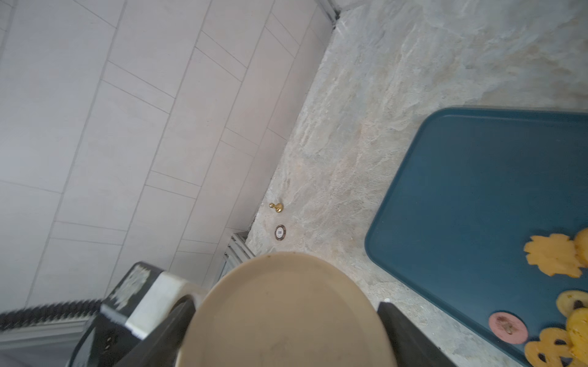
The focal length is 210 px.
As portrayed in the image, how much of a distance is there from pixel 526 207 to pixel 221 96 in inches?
24.23

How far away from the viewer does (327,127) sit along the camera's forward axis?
532 mm

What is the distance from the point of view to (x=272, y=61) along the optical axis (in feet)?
1.956

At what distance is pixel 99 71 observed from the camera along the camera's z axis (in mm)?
412

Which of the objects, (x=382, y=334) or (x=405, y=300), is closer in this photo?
(x=382, y=334)

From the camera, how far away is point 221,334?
0.257 feet

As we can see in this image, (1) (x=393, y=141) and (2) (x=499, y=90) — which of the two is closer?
(2) (x=499, y=90)

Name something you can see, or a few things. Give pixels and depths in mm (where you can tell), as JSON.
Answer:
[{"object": "disc", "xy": [279, 232], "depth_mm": 569}, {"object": "blue tray", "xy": [477, 190], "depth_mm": 293}, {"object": "beige lid", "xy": [287, 317]}]

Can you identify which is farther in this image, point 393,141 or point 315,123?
point 315,123

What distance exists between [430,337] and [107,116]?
0.700m

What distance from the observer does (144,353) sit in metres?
0.064

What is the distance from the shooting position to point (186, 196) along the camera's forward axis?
1.923 ft

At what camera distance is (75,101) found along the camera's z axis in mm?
407

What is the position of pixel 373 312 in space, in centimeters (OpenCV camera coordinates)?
(3.4, 4.2, 7.9)

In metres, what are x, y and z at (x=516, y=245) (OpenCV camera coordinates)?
(0.288, 0.058, 0.255)

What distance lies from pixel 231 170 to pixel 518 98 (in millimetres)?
604

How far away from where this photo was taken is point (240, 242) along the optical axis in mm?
673

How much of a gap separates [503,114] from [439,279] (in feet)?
0.775
